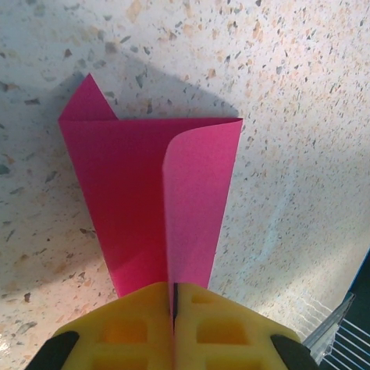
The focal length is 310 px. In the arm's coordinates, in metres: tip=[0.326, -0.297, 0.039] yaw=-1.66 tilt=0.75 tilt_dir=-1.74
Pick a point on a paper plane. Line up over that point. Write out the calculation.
Paper plane: pixel (155, 196)
Going straight down, the gripper lands at: (144, 272)
Gap right in the image ≈ 0.006 m
Gap up in the image ≈ 0.028 m
Image right, in the arm's axes = (cos(yaw), sin(yaw)) = (cos(-1.66), sin(-1.66)) = (-0.089, -0.996)
Image up, in the arm's axes = (-sin(yaw), cos(yaw)) = (0.996, -0.089)
Move = gap right × image right + gap up × image up = 0.006 × (-0.089, -0.996) + 0.028 × (0.996, -0.089) = (0.027, -0.008) m
Goal = tip + move = (0.326, -0.297) + (0.027, -0.008) = (0.353, -0.305) m
Distance to move = √(0.027² + (-0.008)²) = 0.028 m
Lined up before moving (within 0.02 m)? 0.028 ≥ 0.02, so no
